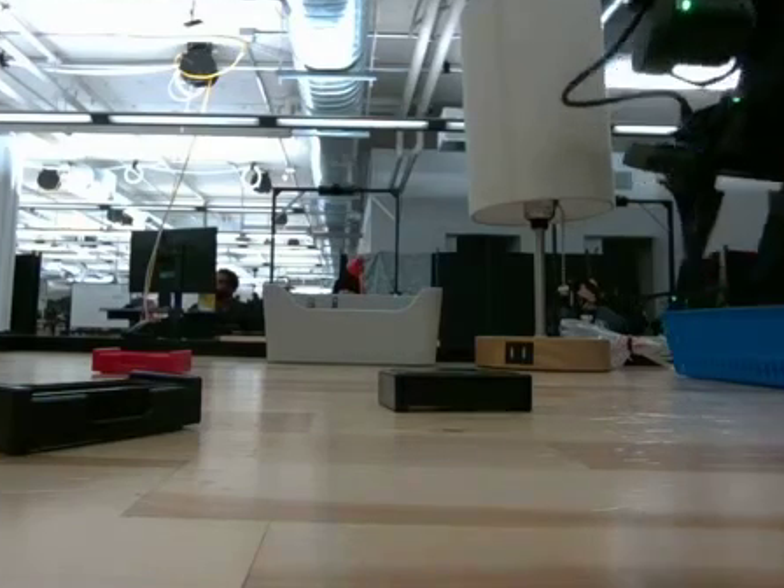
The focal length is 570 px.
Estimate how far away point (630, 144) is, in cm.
45.9
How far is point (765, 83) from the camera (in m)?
0.41
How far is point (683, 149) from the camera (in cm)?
42.4
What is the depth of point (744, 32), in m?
0.40
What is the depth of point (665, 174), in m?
0.43
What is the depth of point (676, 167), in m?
0.42
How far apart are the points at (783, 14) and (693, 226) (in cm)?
15.5
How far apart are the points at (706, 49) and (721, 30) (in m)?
0.01
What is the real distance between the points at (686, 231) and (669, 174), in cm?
6.8
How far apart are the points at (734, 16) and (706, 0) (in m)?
0.02
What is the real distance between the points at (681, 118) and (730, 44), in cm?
8.7
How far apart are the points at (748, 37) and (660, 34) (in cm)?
6.0
